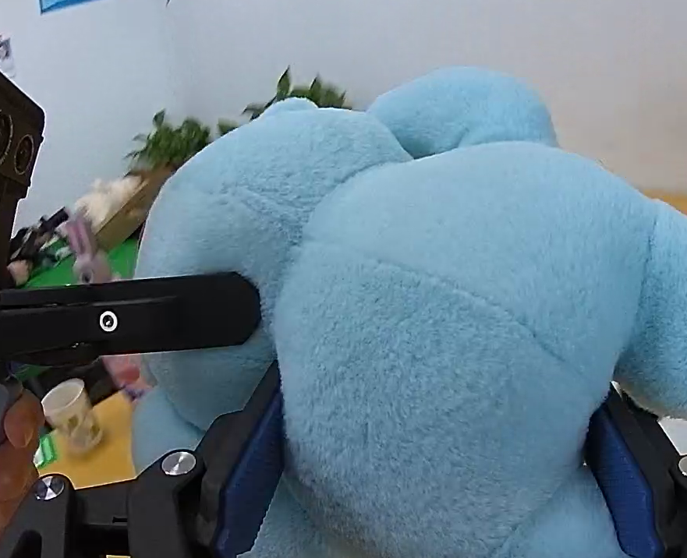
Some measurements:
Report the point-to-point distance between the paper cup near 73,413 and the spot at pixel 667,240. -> approx. 61.9 cm
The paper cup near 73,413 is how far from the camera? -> approx. 51.6 cm
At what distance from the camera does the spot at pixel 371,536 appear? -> approx. 9.7 cm
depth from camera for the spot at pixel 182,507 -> approx. 7.8 cm
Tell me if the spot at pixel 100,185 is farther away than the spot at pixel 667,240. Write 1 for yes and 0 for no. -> 1
